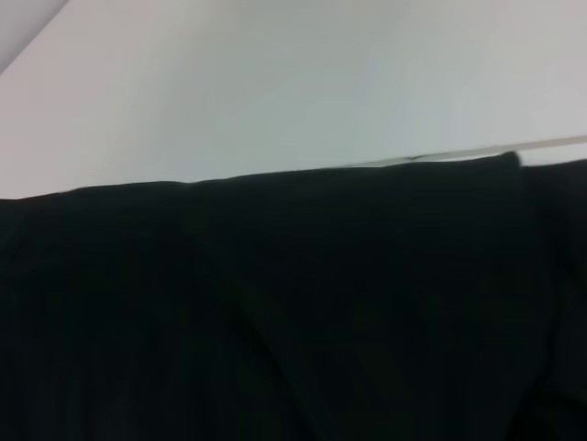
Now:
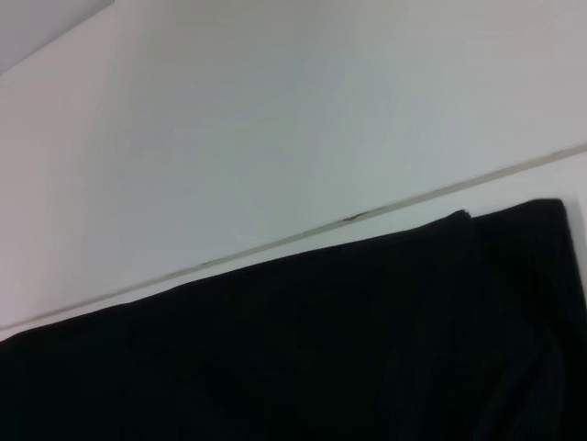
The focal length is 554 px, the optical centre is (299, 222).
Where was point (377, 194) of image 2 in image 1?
[445, 140]
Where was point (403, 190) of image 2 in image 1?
[472, 141]
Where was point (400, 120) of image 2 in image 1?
[485, 77]
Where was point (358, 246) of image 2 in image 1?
[415, 183]
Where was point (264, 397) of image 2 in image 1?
[295, 296]
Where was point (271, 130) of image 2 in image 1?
[352, 67]
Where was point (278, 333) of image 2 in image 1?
[320, 245]
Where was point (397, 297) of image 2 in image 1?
[443, 233]
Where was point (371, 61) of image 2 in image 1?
[469, 18]
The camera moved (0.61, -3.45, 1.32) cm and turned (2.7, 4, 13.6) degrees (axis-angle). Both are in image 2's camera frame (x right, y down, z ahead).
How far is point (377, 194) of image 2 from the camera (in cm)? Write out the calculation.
Match in image 1: (445, 140)
Lens distortion: small
Without the rotation = (445, 140) rotated by (-2.7, -4, -13.6) degrees = (384, 141)
Disparity in y = 141 - 194 = -53 px
Pixels from centre = 141 - 222 = -81 px
Depth = (focal length * move down - pixels from centre * move ahead) / disparity = (554 * (-3.45) - (-81) * 1.32) / (-53) = (-1911.3 - (-106.92)) / (-53) = -1804.38 / (-53) = 34.0 cm
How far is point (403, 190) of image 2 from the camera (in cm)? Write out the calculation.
Match in image 1: (472, 141)
Lens distortion: small
Without the rotation = (472, 141) rotated by (-2.7, -4, -13.6) degrees = (410, 136)
Disparity in y = 136 - 190 = -54 px
Pixels from centre = 136 - 222 = -86 px
Depth = (focal length * move down - pixels from centre * move ahead) / disparity = (554 * (-3.45) - (-86) * 1.32) / (-54) = (-1911.3 - (-113.52)) / (-54) = -1797.78 / (-54) = 33.3 cm
